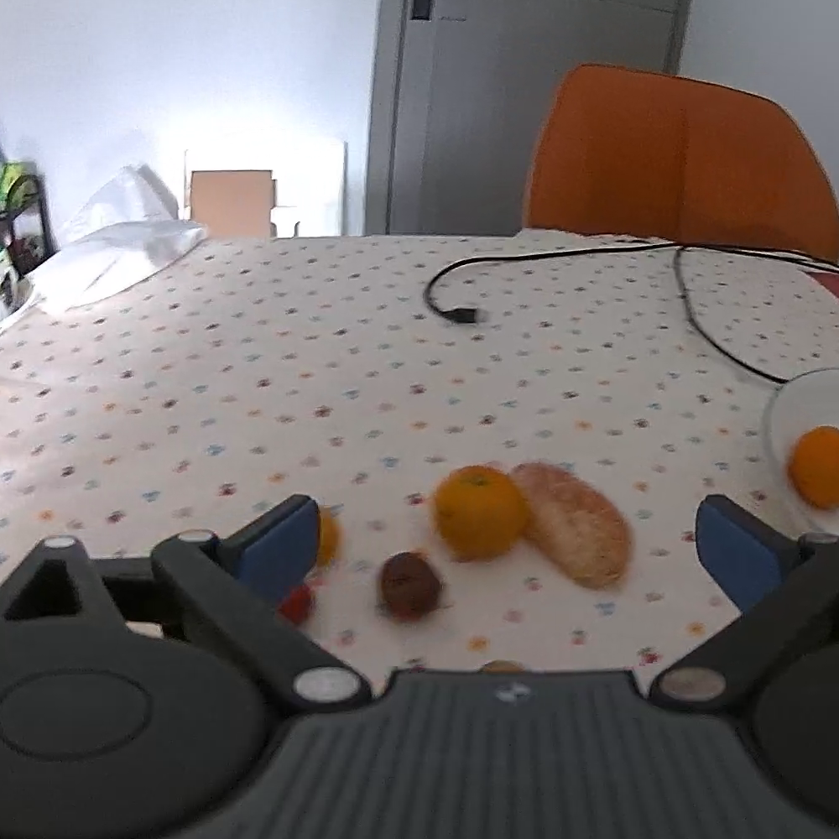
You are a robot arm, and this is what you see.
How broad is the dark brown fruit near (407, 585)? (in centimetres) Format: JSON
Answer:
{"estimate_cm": 2.5}
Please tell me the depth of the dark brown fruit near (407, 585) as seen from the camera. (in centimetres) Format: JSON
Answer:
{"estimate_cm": 21.6}
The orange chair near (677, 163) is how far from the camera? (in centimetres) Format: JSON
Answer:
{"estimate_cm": 80.4}
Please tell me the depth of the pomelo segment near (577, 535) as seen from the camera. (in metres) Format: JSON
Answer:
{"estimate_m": 0.254}
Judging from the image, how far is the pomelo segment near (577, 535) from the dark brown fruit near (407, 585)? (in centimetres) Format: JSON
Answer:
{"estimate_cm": 7.7}
